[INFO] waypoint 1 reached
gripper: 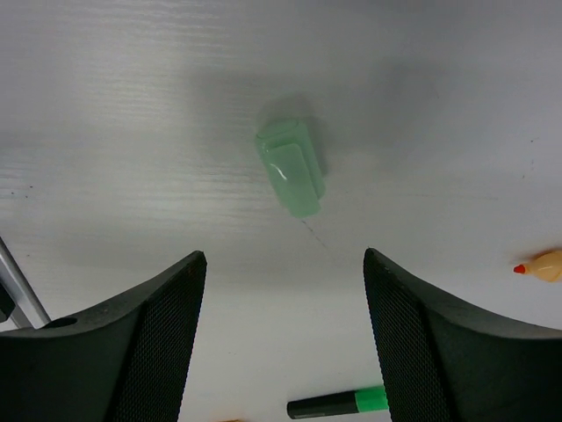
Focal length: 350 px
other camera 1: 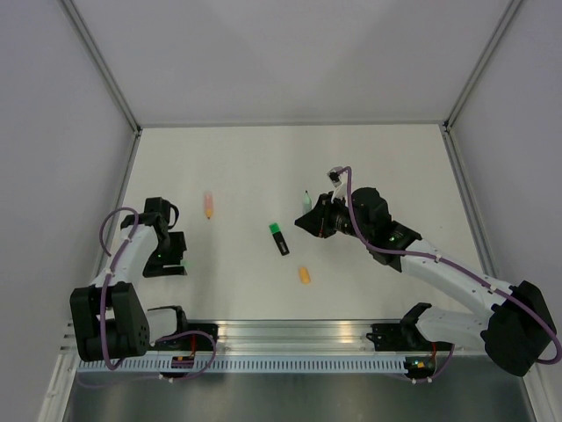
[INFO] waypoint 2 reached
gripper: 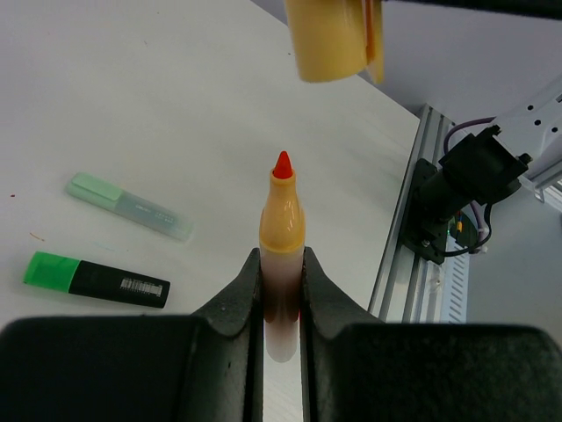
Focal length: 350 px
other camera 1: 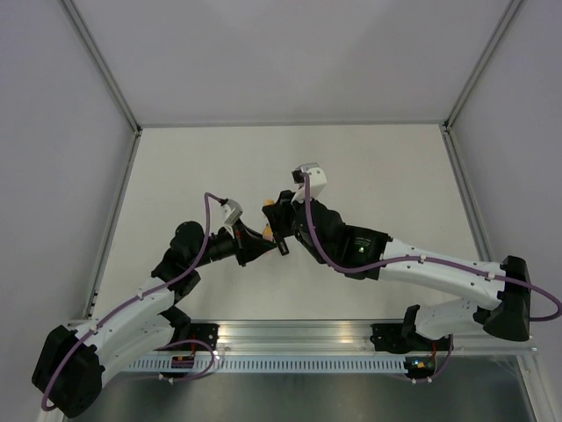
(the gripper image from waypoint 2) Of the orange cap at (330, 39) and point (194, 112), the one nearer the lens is the orange cap at (330, 39).
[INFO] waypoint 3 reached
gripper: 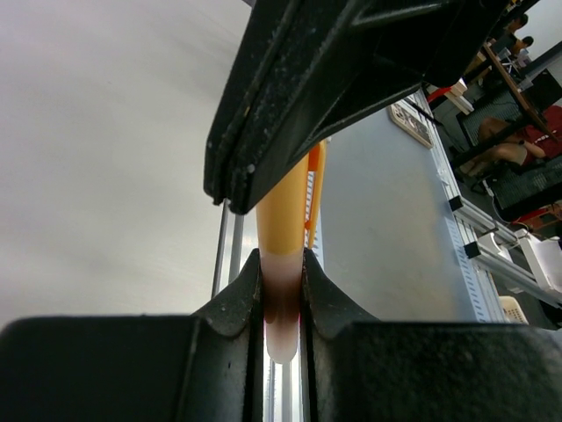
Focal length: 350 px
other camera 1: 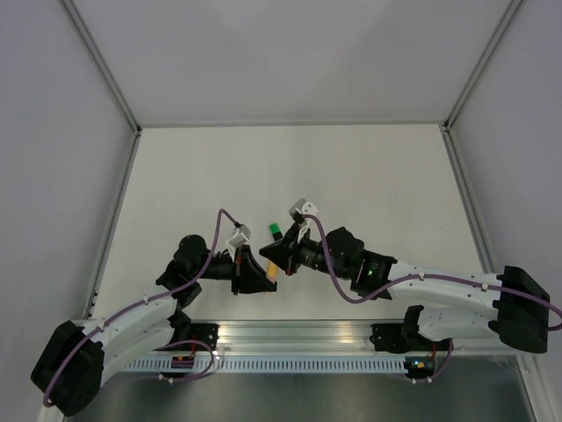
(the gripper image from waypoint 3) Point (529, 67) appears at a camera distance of 156.6 inches.
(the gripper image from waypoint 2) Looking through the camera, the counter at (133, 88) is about 16.3 inches away.
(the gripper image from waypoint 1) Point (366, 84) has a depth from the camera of 5.6 inches.
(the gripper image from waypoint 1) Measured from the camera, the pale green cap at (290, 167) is 5.9 inches away.
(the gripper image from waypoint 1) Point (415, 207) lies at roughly 7.5 inches from the camera.
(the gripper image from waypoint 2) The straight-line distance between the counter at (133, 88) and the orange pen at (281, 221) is 15.6 inches.
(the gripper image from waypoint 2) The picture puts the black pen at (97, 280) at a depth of 10.7 inches.
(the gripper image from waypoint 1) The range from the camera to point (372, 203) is 7.3 inches.
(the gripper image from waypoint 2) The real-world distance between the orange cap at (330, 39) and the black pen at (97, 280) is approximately 10.8 inches.
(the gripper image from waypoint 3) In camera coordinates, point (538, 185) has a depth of 150.0 inches.
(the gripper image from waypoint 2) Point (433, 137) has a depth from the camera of 26.0 inches.
